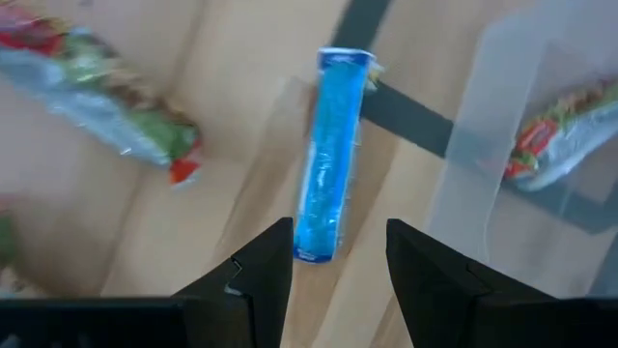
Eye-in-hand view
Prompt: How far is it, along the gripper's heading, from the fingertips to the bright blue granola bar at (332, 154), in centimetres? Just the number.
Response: 7.4

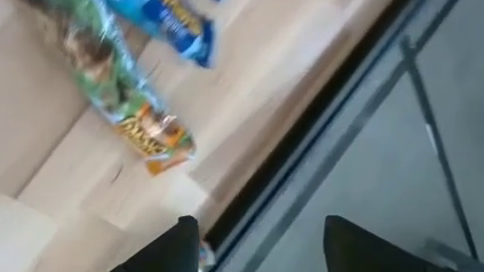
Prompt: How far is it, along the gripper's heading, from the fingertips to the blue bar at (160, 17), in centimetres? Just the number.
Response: 10.6

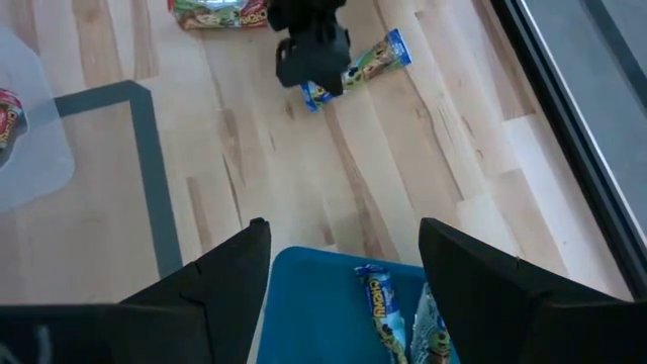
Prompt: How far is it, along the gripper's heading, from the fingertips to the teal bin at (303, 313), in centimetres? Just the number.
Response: 15.9

